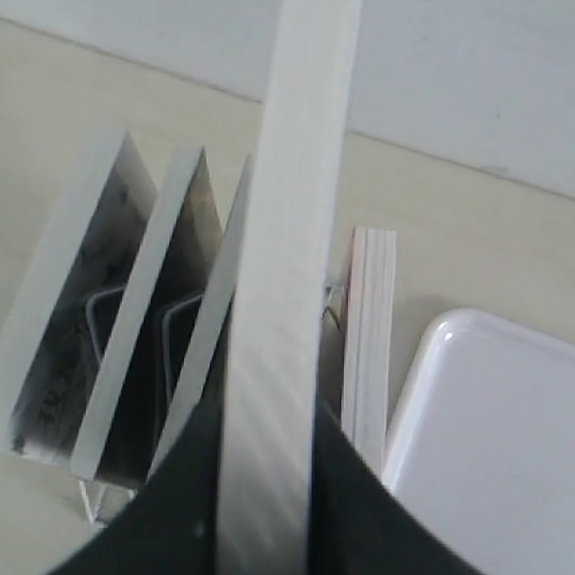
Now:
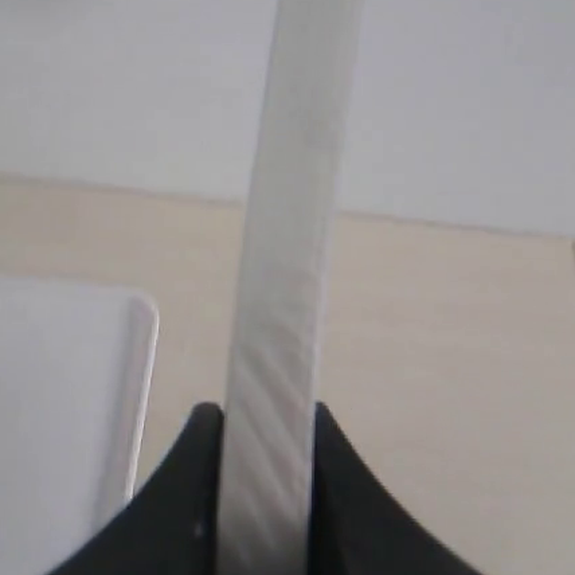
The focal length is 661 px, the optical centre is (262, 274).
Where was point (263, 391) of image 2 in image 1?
moved
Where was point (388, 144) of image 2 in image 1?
out of view
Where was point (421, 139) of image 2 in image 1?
out of view
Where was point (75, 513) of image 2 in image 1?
out of view
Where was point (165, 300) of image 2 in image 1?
out of view
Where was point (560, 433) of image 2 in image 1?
out of view
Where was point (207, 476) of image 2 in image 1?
on the gripper
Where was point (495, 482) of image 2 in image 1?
out of view
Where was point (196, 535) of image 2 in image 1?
on the gripper
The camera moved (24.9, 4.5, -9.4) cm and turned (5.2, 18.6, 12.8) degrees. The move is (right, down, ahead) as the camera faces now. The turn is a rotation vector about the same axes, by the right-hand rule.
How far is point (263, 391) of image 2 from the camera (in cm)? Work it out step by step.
Match in image 1: it moved, so can't triangulate
Depth by eye ≈ 8.3 cm
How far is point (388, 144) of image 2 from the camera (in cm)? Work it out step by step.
Match in image 1: out of view, so can't triangulate
Depth by eye ≈ 53.5 cm
